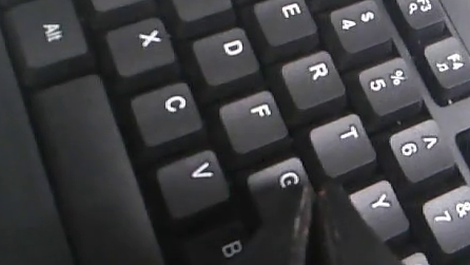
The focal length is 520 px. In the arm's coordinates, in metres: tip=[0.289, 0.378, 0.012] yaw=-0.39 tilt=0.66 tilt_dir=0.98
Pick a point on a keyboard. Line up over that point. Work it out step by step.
Keyboard: pixel (201, 43)
Going straight down, the gripper lands at: (308, 250)
Error right in the picture ≈ -0.029 m
Error up in the picture ≈ 0.052 m
Picture right, in the arm's axes = (cos(yaw), sin(yaw)) = (cos(-0.39), sin(-0.39)) = (0.925, -0.380)
Picture up, in the arm's axes = (-sin(yaw), cos(yaw)) = (0.380, 0.925)
Move = error right × picture right + error up × picture up = -0.029 × (0.925, -0.380) + 0.052 × (0.380, 0.925) = (-0.007, 0.059) m
Target = tip + move = (0.289, 0.378) + (-0.007, 0.059) = (0.282, 0.437) m
Length of the move = √((-0.007)² + 0.059²) = 0.059 m
Lined up to begin with (within 0.02 m)? 0.059 ≥ 0.02, so no
